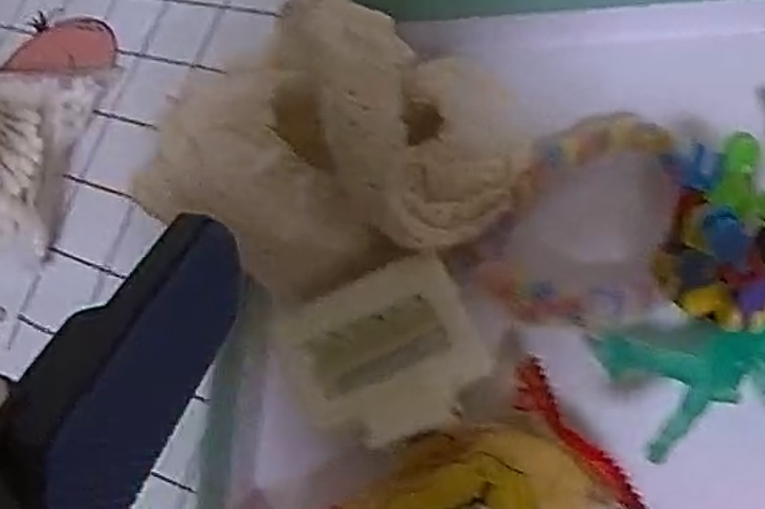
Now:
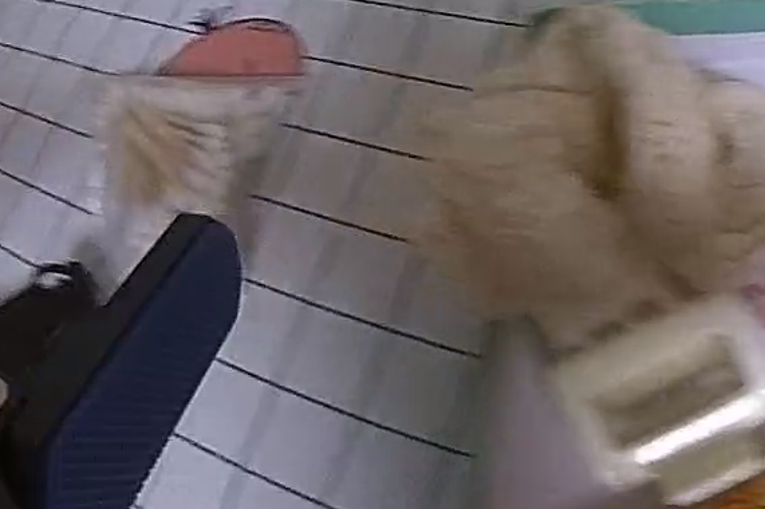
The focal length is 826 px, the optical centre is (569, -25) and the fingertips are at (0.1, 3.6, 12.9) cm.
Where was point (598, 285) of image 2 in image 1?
[300, 244]
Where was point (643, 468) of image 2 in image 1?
[349, 417]
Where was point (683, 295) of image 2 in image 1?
[389, 257]
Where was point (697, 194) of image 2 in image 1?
[387, 160]
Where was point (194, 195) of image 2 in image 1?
[8, 173]
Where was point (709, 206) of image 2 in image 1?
[403, 173]
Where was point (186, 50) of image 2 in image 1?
[22, 49]
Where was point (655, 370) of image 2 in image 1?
[355, 325]
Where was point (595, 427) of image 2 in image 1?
[308, 378]
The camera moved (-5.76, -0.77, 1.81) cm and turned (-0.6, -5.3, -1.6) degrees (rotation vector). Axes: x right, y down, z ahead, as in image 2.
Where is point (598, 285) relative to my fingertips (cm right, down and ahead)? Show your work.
Match in image 1: (300, 244)
Lens distortion: too large to triangulate
Depth by eye ≈ 17.9 cm
Right of the camera ≈ 0.7 cm
Down from the camera ≈ 7.1 cm
Offset = (right, down, depth) - fingertips = (0.7, 7.1, 17.9) - (0.1, 3.6, 12.9) = (0.6, 3.5, 5.0) cm
Between the fingers? no
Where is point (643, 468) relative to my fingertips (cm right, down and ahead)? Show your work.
Match in image 1: (349, 417)
Lens distortion: too large to triangulate
Depth by eye ≈ 17.0 cm
Right of the camera ≈ 1.8 cm
Down from the camera ≈ 11.7 cm
Offset = (right, down, depth) - fingertips = (1.8, 11.7, 17.0) - (0.1, 3.6, 12.9) = (1.7, 8.1, 4.1) cm
Between the fingers? no
